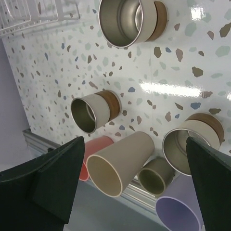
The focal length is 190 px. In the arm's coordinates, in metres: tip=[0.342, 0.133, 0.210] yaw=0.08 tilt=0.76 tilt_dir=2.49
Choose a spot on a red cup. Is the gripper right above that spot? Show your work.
Red cup: pixel (94, 144)
Going straight down, the gripper lands at: (209, 89)
Gap right in the image ≈ -0.232 m
Gap up in the image ≈ -0.157 m
Image right, in the arm's axes = (cos(yaw), sin(yaw)) = (cos(0.08), sin(0.08)) = (0.997, 0.080)
Image up, in the arm's axes = (-sin(yaw), cos(yaw)) = (-0.080, 0.997)
Move = gap right × image right + gap up × image up = -0.232 × (0.997, 0.080) + (-0.157) × (-0.080, 0.997) = (-0.219, -0.175) m
Goal = tip + move = (0.342, 0.133) + (-0.219, -0.175) = (0.123, -0.042) m
Distance to move = √((-0.219)² + (-0.175)²) = 0.280 m
Lined up (within 0.02 m)? 0.280 ≥ 0.02, so no
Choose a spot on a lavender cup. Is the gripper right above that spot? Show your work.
Lavender cup: pixel (181, 214)
Going straight down, the gripper lands at: (209, 89)
Gap right in the image ≈ 0.001 m
Gap up in the image ≈ -0.210 m
Image right, in the arm's axes = (cos(yaw), sin(yaw)) = (cos(0.08), sin(0.08)) = (0.997, 0.080)
Image up, in the arm's axes = (-sin(yaw), cos(yaw)) = (-0.080, 0.997)
Move = gap right × image right + gap up × image up = 0.001 × (0.997, 0.080) + (-0.210) × (-0.080, 0.997) = (0.018, -0.209) m
Goal = tip + move = (0.342, 0.133) + (0.018, -0.209) = (0.360, -0.076) m
Distance to move = √(0.018² + (-0.209)²) = 0.210 m
Lined up (within 0.02 m)? 0.210 ≥ 0.02, so no
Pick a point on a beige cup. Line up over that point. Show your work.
Beige cup: pixel (118, 163)
Going straight down, the gripper lands at: (209, 89)
Gap right in the image ≈ -0.099 m
Gap up in the image ≈ -0.117 m
Image right, in the arm's axes = (cos(yaw), sin(yaw)) = (cos(0.08), sin(0.08)) = (0.997, 0.080)
Image up, in the arm's axes = (-sin(yaw), cos(yaw)) = (-0.080, 0.997)
Move = gap right × image right + gap up × image up = -0.099 × (0.997, 0.080) + (-0.117) × (-0.080, 0.997) = (-0.089, -0.125) m
Goal = tip + move = (0.342, 0.133) + (-0.089, -0.125) = (0.253, 0.008) m
Distance to move = √((-0.089)² + (-0.125)²) = 0.153 m
Lined up before the move (within 0.02 m)? 0.153 ≥ 0.02, so no
